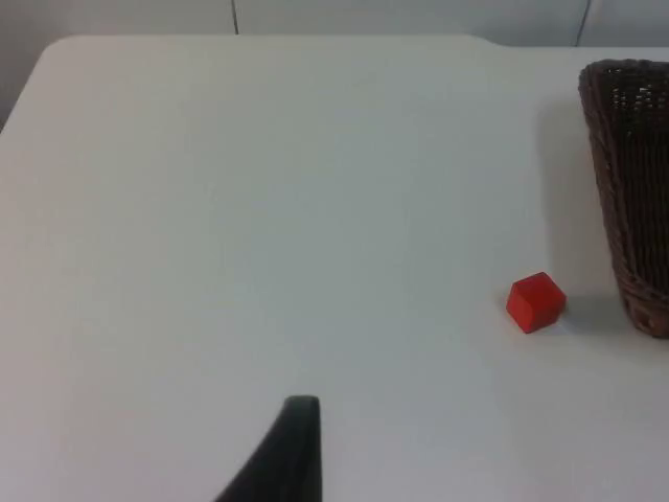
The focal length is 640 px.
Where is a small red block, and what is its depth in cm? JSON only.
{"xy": [535, 303], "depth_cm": 46.1}
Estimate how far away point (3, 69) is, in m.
0.755
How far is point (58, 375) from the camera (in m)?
0.448
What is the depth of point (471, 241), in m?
0.539
